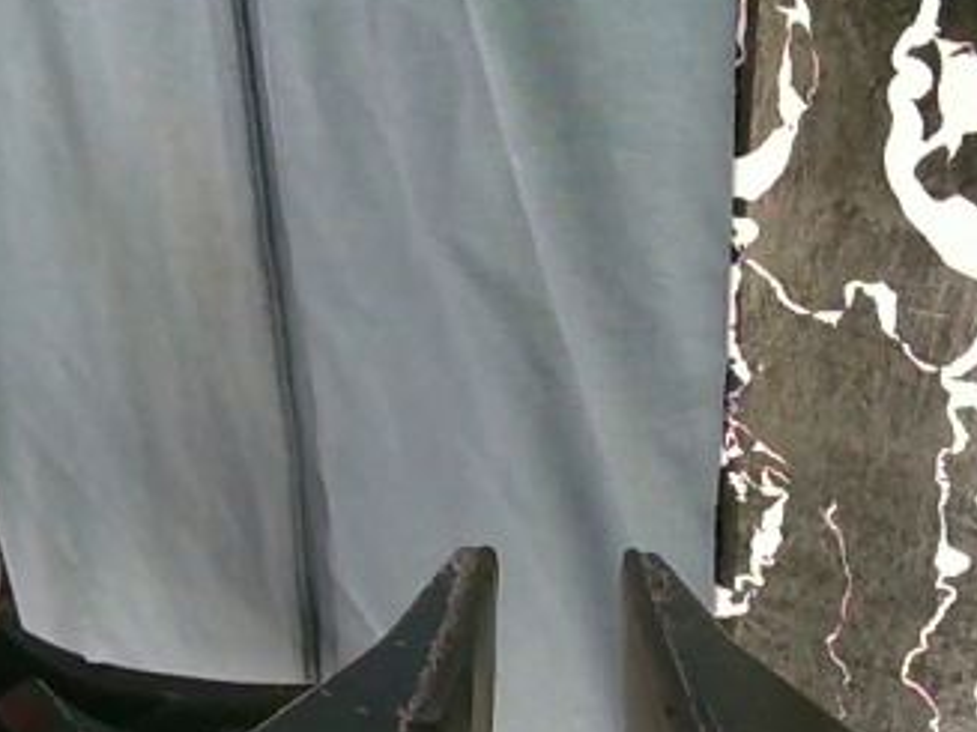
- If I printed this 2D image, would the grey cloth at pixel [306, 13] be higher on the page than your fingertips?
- yes
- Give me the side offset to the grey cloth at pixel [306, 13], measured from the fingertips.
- left: 56 mm
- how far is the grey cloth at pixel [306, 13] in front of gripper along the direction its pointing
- approx. 155 mm
